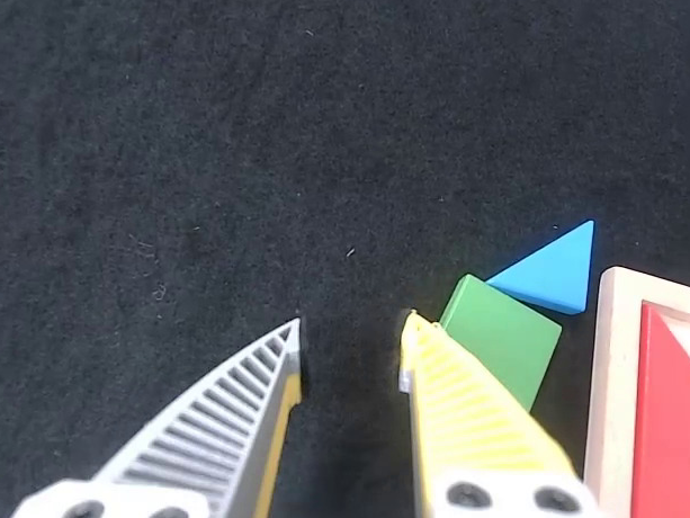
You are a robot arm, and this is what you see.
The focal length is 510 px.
I'd like the distance from the camera to the green square at (x=503, y=339). -> 16.0 centimeters
What's the camera's distance to pixel (x=294, y=127)? -> 18.5 centimeters
Report the depth value at pixel (x=581, y=376). -> 17.1 centimeters
depth from camera for pixel (x=333, y=314) -> 16.5 centimeters
When you look at this picture and think about how far things are from the camera, which would you say is nearer, pixel (x=404, y=99) or pixel (x=60, y=348)? -> pixel (x=60, y=348)
